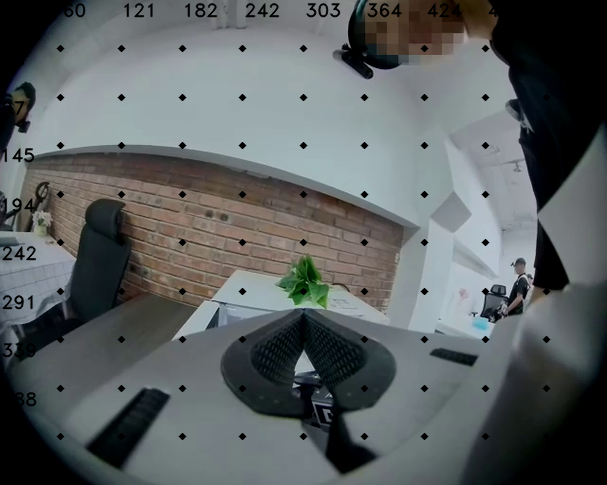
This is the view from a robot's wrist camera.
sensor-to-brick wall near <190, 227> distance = 551 millimetres
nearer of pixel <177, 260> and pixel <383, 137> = pixel <177, 260>
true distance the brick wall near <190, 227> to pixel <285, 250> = 455 millimetres
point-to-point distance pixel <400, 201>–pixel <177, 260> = 1146 millimetres
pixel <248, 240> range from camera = 623 millimetres
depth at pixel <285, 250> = 665 millimetres
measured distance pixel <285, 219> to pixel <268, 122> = 433 millimetres
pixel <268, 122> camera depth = 485 millimetres
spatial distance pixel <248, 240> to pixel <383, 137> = 903 millimetres
